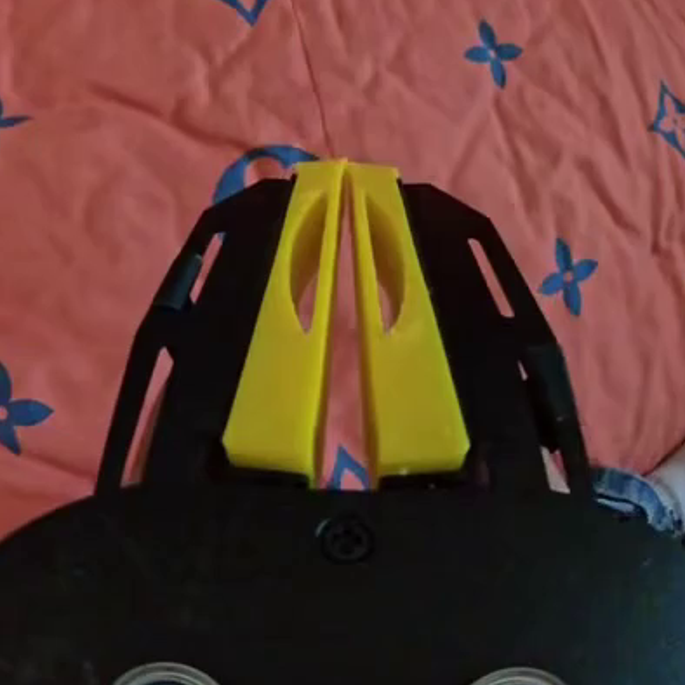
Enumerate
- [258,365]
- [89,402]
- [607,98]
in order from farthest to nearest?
1. [607,98]
2. [89,402]
3. [258,365]

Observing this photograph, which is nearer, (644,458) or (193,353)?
(193,353)

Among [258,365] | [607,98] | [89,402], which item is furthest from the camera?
[607,98]

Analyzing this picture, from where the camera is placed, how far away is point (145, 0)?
0.852 feet

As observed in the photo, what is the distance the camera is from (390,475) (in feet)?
0.237

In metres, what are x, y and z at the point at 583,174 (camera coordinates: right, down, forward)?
(0.194, -0.121, 0.346)

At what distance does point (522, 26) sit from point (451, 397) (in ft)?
1.284

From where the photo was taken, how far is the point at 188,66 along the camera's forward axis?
27.3 centimetres

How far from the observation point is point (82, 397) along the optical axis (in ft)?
0.867

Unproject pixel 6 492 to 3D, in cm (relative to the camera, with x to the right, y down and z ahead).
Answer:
(-19.0, 10.4, 25.2)

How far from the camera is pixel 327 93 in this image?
0.297 meters

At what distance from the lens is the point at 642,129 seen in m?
0.362

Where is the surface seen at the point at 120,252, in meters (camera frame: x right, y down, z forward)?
(-0.131, -0.046, 0.270)

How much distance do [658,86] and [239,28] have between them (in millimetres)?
396

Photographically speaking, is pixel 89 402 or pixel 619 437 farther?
pixel 619 437

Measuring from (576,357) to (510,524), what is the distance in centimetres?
33.4

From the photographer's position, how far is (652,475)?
0.409 metres

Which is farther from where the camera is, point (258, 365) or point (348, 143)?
point (348, 143)

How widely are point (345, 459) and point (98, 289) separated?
0.180 meters

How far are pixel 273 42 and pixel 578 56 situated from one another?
10.60 inches

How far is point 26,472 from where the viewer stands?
25.5 centimetres

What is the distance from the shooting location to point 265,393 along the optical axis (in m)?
0.077

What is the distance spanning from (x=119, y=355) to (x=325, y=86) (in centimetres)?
21.9
